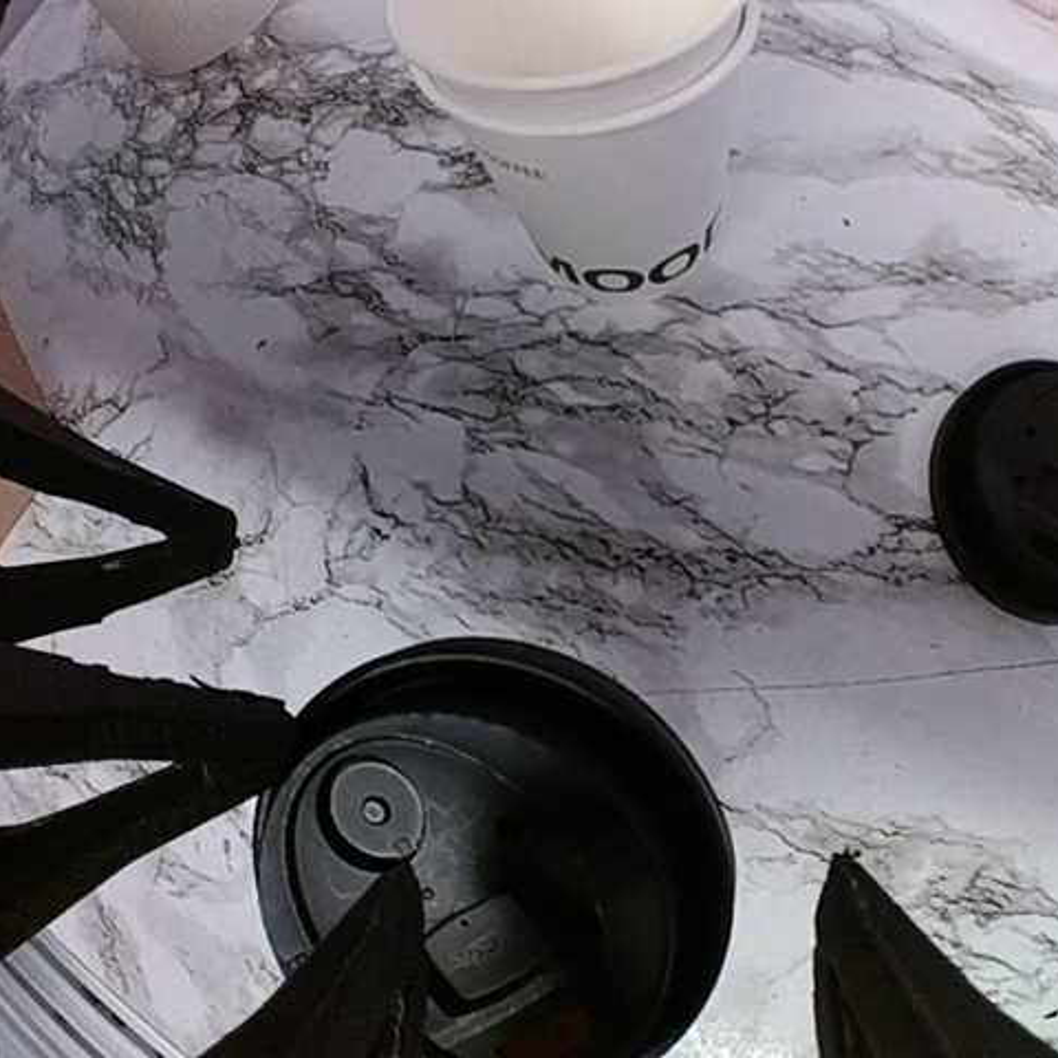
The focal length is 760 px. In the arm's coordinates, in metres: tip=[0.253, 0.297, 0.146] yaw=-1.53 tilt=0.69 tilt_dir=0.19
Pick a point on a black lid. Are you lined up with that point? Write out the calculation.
Black lid: at (1050, 494)
Going straight down, the gripper lands at: (630, 886)
Offset right in the image ≈ 0.122 m
Offset up in the image ≈ 0.083 m
Image right, in the arm's axes = (cos(yaw), sin(yaw)) = (cos(-1.53), sin(-1.53)) = (0.041, -0.999)
Image up, in the arm's axes = (-sin(yaw), cos(yaw)) = (0.999, 0.041)
Move = offset right · image right + offset up · image up = 0.122 · (0.041, -0.999) + 0.083 · (0.999, 0.041) = (0.088, -0.118) m
Goal = tip + move = (0.253, 0.297) + (0.088, -0.118) = (0.341, 0.179) m
Distance to move = √(0.088² + (-0.118)²) = 0.147 m
Lined up (within 0.02 m)? 0.147 ≥ 0.02, so no
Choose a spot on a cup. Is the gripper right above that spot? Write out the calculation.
Cup: at (618, 197)
Going straight down, the gripper lands at: (630, 886)
Offset right in the image ≈ -0.006 m
Offset up in the image ≈ 0.153 m
Image right, in the arm's axes = (cos(yaw), sin(yaw)) = (cos(-1.53), sin(-1.53)) = (0.041, -0.999)
Image up, in the arm's axes = (-sin(yaw), cos(yaw)) = (0.999, 0.041)
Move = offset right · image right + offset up · image up = -0.006 · (0.041, -0.999) + 0.153 · (0.999, 0.041) = (0.153, 0.012) m
Goal = tip + move = (0.253, 0.297) + (0.153, 0.012) = (0.406, 0.309) m
Distance to move = √(0.153² + 0.012²) = 0.153 m
Lined up (within 0.02 m)? 0.153 ≥ 0.02, so no
